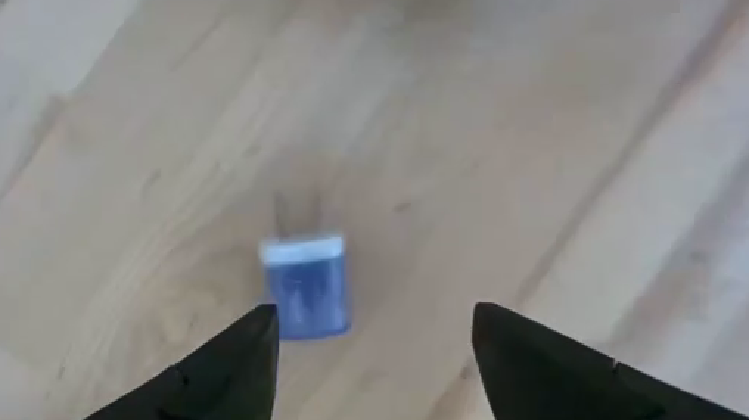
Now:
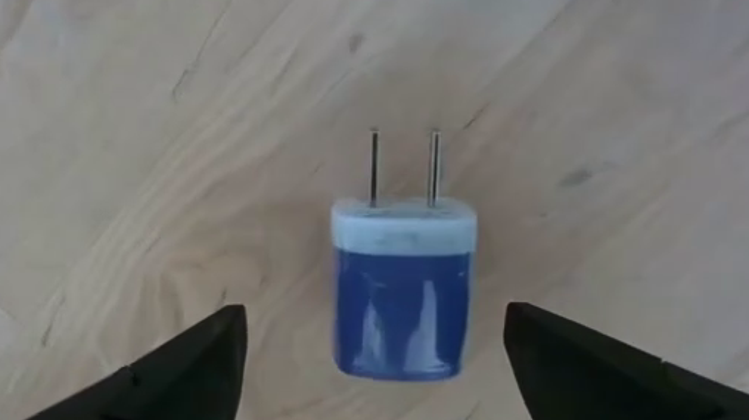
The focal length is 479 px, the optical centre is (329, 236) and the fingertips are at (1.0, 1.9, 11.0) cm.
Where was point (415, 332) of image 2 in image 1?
[321, 305]
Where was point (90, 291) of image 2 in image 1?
[94, 333]
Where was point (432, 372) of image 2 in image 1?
[335, 328]
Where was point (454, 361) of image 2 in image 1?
[347, 321]
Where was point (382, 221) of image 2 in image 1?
[289, 245]
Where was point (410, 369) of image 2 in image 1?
[322, 328]
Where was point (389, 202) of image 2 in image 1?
[291, 235]
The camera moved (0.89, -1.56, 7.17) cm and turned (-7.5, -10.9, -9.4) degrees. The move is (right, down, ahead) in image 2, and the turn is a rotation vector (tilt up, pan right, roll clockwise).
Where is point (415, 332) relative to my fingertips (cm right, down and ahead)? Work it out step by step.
Same point in image 1: (321, 305)
Lens distortion: small
With the camera's turn undone = (321, 305) rotated by (7.5, 10.9, 9.4) degrees = (406, 248)
Parallax in y = 248 - 332 = -84 px
Pixels from centre = 248 - 236 = 12 px
Depth = (focal length × move down - pixels from centre × move ahead) / parallax = (479 × (-1.56) - 12 × 7.17) / (-84) = (-747.24 - 86.04) / (-84) = -833.28 / (-84) = 9.9 cm
Right of the camera = (x - centre x) × depth / focal length = (415 - 329) × 9.9 / 479 = 1.8 cm
Down from the camera = (y - centre y) × depth / focal length = (332 - 236) × 9.9 / 479 = 2.0 cm
From the fingertips = (right, down, depth) - fingertips = (1.8, 2.0, 9.9) - (1.0, 1.9, 11.0) = (0.8, 0.1, -1.1) cm
Would closing now pinch that exact spot? yes
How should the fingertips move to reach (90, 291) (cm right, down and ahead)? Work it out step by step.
Same point in image 1: (94, 333)
Lens distortion: small
With the camera's turn undone = (94, 333) rotated by (7.5, 10.9, 9.4) degrees = (194, 236)
Parallax in x = 194 - 90 = 104 px
Pixels from centre = 194 - 329 = -135 px
Depth = (focal length × move right - pixels from centre × move ahead) / parallax = (479 × 0.89 - (-135) × 7.17) / 104 = (426.31 - (-967.95)) / 104 = 1394.26 / 104 = 13.4 cm
Right of the camera = (x - centre x) × depth / focal length = (90 - 329) × 13.4 / 479 = -6.7 cm
Down from the camera = (y - centre y) × depth / focal length = (291 - 236) × 13.4 / 479 = 1.5 cm
From the fingertips = (right, down, depth) - fingertips = (-6.7, 1.5, 13.4) - (1.0, 1.9, 11.0) = (-7.7, -0.4, 2.4) cm
Would closing now pinch that exact spot? no
